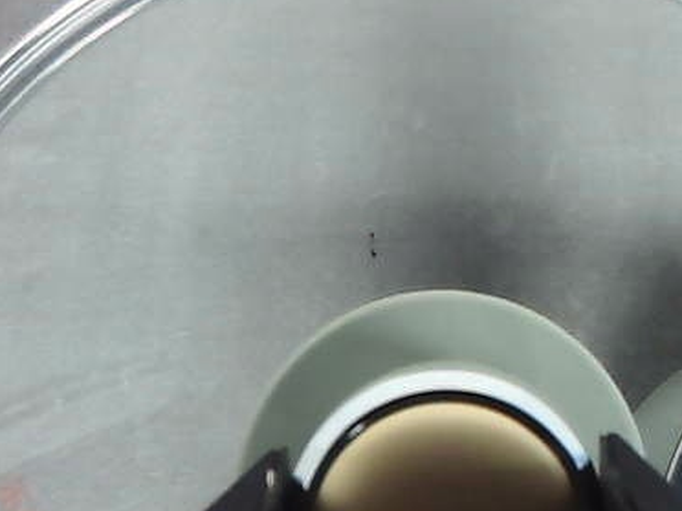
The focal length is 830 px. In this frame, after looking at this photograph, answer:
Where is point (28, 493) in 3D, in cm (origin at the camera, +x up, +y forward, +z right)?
(-12.7, 47.2, -16.4)

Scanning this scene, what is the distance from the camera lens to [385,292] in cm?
48.6

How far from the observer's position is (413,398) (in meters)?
0.113

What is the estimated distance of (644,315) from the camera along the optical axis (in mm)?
464

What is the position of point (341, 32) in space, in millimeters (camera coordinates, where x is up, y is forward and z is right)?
(144, 544, 1)

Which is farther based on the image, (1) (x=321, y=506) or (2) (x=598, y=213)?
(2) (x=598, y=213)

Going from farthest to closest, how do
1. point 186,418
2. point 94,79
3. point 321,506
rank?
point 94,79, point 186,418, point 321,506

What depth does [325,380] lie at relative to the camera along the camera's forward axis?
13.1 centimetres

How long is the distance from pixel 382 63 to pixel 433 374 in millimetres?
442

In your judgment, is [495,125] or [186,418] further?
[495,125]

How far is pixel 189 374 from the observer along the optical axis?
48.3 cm

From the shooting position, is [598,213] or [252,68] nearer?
[598,213]

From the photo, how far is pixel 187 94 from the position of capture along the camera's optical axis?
540mm

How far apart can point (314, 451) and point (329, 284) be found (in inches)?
14.82

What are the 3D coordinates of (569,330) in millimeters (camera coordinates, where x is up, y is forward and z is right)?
(-43, 467, 131)

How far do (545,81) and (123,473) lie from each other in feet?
1.111

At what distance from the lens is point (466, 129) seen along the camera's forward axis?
514mm

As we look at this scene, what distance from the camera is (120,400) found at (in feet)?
1.584

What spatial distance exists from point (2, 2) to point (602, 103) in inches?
15.28

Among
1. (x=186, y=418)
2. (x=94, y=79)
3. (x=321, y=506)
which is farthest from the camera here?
(x=94, y=79)

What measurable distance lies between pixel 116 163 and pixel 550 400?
0.451 m

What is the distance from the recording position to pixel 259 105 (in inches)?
20.98

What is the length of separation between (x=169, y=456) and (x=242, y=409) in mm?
45
